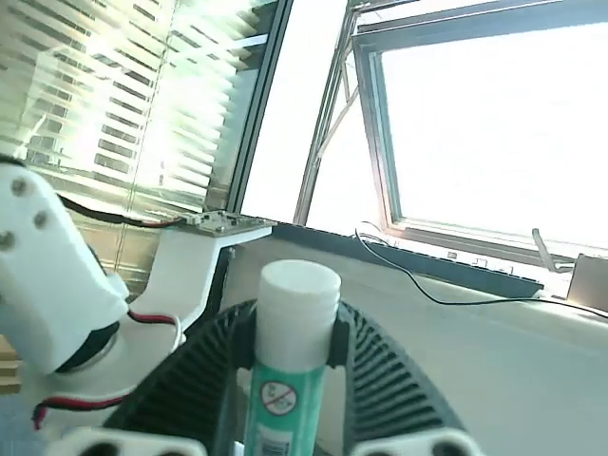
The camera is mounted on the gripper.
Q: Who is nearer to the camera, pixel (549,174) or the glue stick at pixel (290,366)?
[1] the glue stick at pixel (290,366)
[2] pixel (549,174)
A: [1] the glue stick at pixel (290,366)
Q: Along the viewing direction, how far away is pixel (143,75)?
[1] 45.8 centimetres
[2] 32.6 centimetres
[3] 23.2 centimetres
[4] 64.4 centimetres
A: [4] 64.4 centimetres
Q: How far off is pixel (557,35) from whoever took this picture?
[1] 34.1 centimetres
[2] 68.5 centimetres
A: [2] 68.5 centimetres
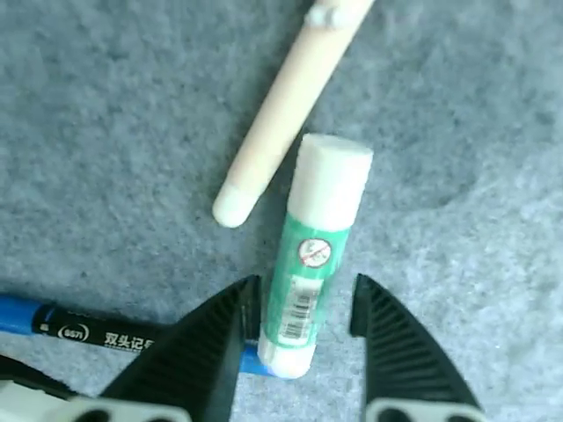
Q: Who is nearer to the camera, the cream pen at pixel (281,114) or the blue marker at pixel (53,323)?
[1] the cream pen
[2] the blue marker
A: [1] the cream pen
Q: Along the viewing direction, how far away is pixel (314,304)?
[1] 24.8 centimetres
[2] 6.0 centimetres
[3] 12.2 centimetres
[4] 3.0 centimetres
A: [3] 12.2 centimetres
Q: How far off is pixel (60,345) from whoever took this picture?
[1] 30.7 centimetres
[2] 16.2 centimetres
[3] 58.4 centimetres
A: [2] 16.2 centimetres
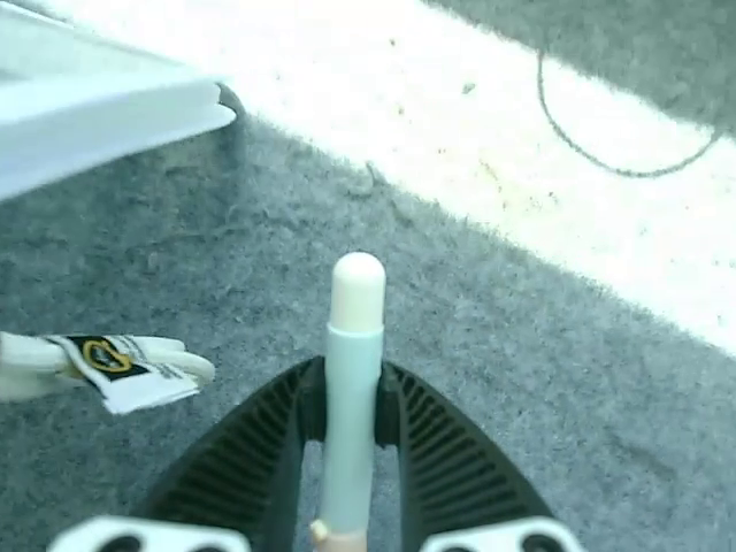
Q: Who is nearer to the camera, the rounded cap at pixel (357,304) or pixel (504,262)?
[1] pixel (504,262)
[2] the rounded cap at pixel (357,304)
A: [2] the rounded cap at pixel (357,304)
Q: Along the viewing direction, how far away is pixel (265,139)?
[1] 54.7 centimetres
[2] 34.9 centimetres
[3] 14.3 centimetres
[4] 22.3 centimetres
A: [4] 22.3 centimetres
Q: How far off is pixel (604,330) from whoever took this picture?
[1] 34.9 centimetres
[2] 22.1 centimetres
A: [2] 22.1 centimetres
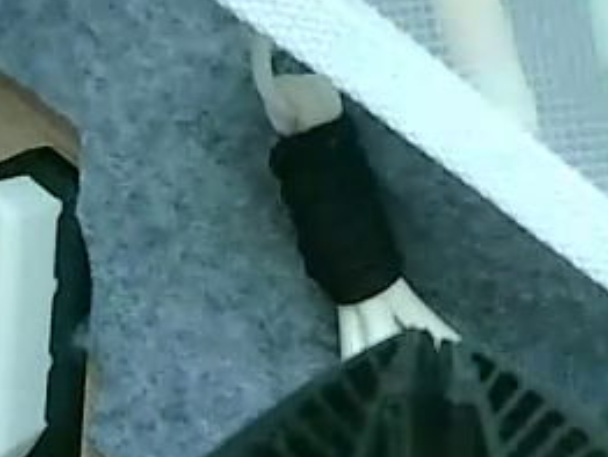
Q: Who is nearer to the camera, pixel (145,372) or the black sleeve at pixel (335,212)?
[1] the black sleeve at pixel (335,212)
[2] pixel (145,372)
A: [1] the black sleeve at pixel (335,212)
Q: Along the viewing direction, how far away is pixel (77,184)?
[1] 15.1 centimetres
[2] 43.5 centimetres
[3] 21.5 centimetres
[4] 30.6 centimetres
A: [3] 21.5 centimetres
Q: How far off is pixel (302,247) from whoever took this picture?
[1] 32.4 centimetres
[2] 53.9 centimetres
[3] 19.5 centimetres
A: [3] 19.5 centimetres
